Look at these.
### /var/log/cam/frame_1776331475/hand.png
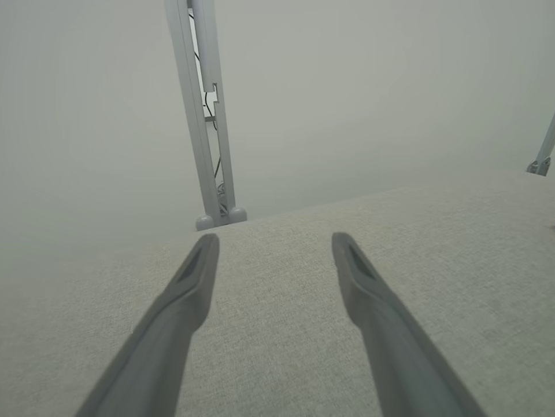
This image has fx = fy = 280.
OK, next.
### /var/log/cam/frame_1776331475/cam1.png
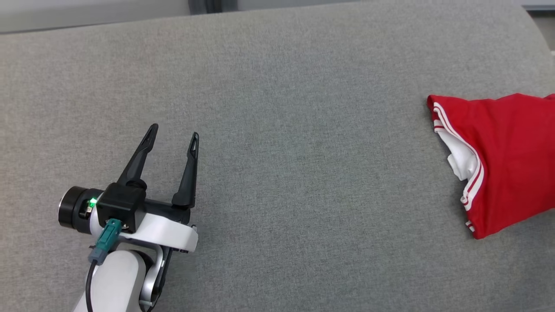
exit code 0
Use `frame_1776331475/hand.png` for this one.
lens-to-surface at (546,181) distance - 43.4 cm.
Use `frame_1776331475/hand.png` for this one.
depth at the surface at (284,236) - 31.6 cm.
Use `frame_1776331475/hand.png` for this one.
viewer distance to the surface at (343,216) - 34.9 cm.
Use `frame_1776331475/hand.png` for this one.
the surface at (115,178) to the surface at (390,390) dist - 58.5 cm.
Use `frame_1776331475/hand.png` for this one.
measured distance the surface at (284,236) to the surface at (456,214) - 20.9 cm.
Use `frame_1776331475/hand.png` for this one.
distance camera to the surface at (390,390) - 5.8 cm.
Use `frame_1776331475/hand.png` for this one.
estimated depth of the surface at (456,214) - 33.5 cm.
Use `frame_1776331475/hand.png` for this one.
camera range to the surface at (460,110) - 71.1 cm.
